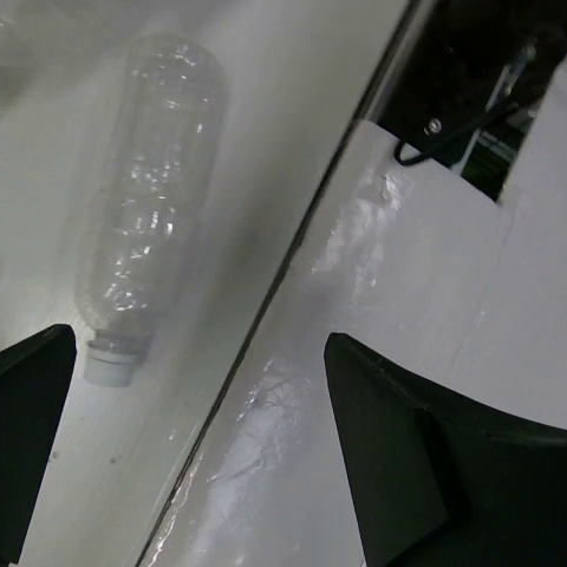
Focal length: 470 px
Considering only horizontal position, should the plain bottle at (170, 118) be moved right or left to be centred in the frame?
right
Quick check: is the plain bottle too wide for fingers that open to 3 cm?
Yes.
